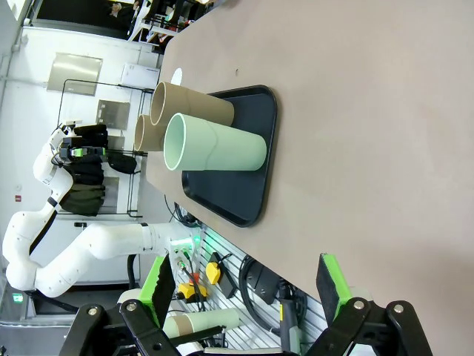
(1) Is the mint cup thinner than 6 inches across? Write 1 for yes and 0 for no.
Solution: 1
(2) Where the tray at <244, 193> currently is, that's where the mint cup at <215, 152> should go; what's the move in the camera's left/right, up/down and forward/back directions? In inches, please. Round it.
Solution: Right by 2 inches; down by 3 inches; forward by 4 inches.
